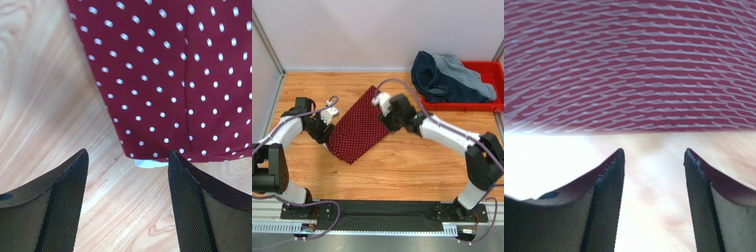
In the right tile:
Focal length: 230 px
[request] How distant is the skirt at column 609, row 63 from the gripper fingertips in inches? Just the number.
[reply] 5.1
